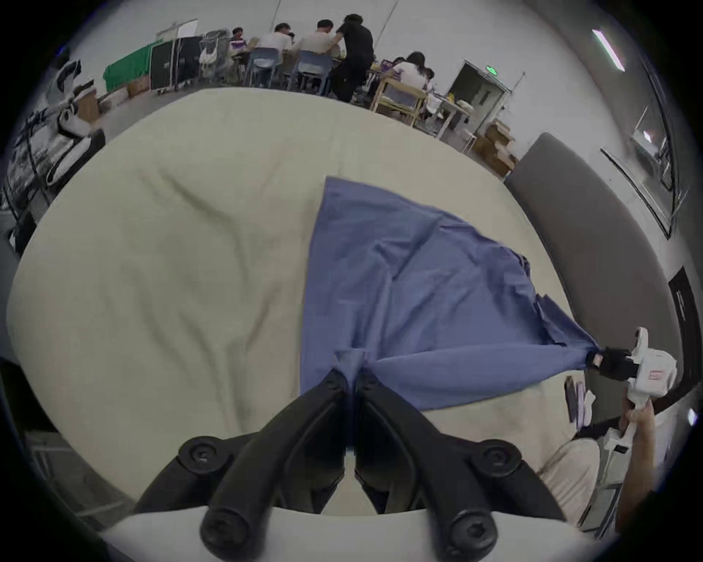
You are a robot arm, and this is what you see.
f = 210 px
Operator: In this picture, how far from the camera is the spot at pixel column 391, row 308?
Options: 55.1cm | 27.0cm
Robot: 27.0cm
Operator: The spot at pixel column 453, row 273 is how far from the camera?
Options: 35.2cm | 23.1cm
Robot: 35.2cm
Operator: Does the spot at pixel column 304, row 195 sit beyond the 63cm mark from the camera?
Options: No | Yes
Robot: No
